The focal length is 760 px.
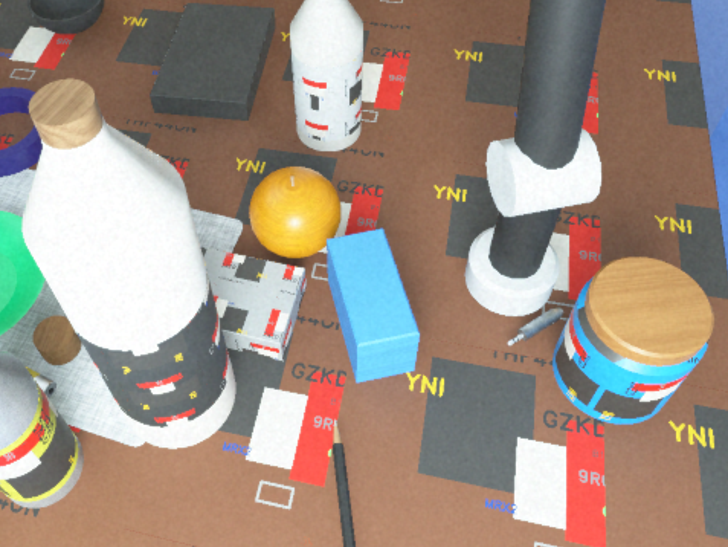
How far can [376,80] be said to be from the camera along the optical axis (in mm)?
779

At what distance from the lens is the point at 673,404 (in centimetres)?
59.8

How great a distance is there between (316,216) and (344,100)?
12.8 cm

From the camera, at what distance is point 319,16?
607mm

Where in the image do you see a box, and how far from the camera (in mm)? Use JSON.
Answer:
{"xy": [255, 301], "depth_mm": 599}

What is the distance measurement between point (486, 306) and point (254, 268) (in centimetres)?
18.8

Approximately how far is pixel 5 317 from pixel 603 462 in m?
0.469

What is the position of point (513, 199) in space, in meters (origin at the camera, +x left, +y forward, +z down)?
(-0.097, 0.514, -0.049)

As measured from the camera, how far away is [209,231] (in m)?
0.670

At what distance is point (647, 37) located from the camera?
0.818m

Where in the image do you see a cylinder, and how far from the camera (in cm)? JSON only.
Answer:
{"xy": [57, 339], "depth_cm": 58.3}

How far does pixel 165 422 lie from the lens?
524mm

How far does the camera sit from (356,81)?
2.190 ft

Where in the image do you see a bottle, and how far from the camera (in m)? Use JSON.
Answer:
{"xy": [127, 269], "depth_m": 0.371}

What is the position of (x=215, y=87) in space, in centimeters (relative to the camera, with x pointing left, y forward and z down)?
(14.6, 73.4, -18.3)

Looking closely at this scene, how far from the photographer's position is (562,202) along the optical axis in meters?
0.524
